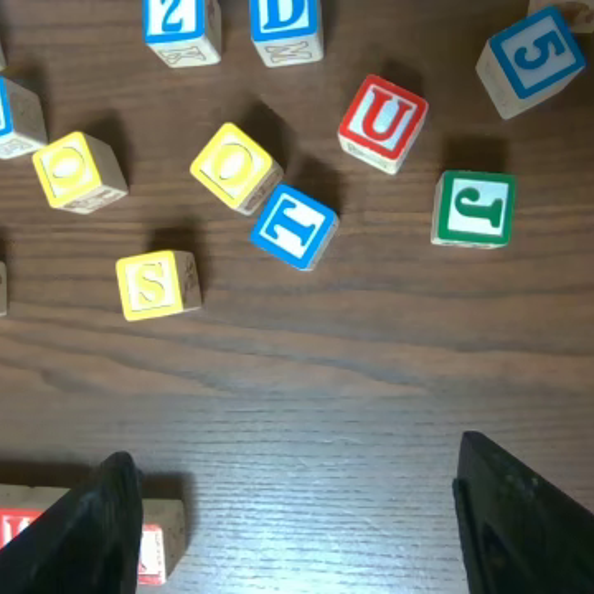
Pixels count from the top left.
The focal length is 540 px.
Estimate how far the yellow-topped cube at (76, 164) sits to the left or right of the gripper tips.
left: 4.0 in

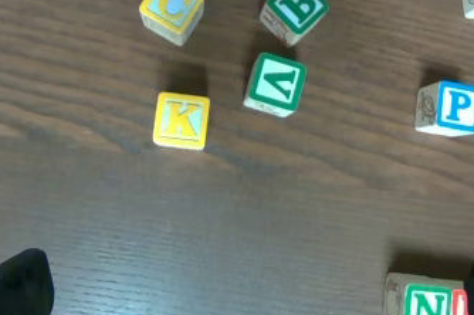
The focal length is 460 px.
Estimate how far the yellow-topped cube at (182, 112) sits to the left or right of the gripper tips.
left: 1.7 in

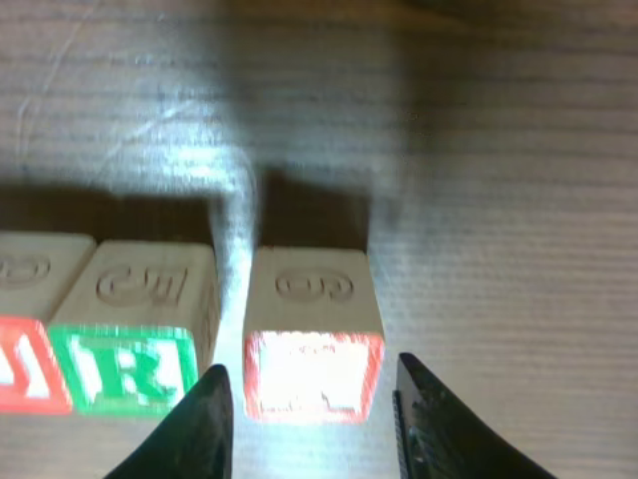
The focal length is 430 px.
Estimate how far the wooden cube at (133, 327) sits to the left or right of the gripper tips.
left: 1.3 in

